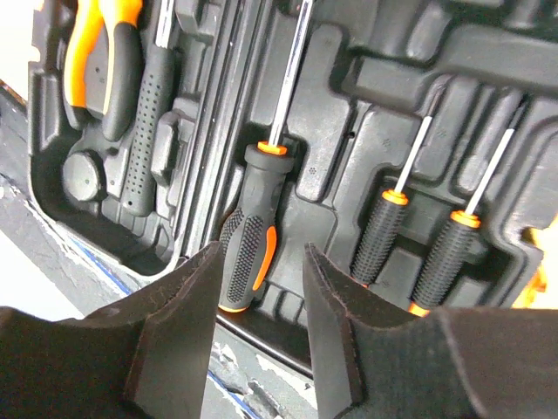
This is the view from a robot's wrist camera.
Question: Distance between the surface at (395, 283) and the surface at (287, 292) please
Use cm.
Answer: 6.5 centimeters

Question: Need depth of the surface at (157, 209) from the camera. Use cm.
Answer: 21.6 centimeters

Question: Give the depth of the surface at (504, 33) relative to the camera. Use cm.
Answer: 13.3 centimeters

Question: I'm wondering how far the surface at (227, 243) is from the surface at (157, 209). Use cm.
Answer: 6.5 centimeters

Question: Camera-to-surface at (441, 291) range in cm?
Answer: 14.8 centimeters

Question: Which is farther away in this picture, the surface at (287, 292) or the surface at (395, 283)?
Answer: The surface at (287, 292)

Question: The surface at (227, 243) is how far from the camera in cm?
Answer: 17.8 centimeters

